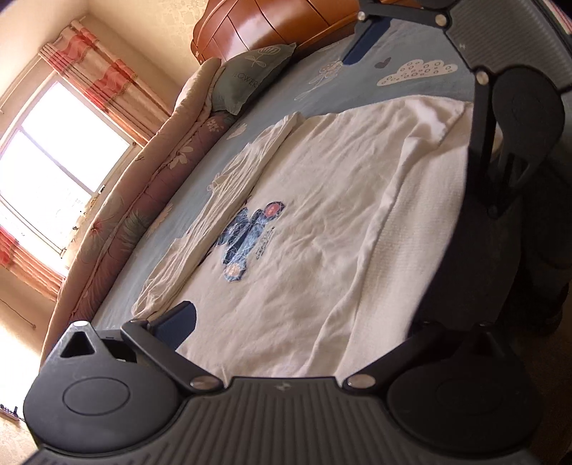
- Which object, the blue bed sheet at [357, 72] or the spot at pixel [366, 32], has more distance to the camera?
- the blue bed sheet at [357, 72]
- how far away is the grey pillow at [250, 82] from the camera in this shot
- about 90 cm
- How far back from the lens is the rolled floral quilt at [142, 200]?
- about 94 cm
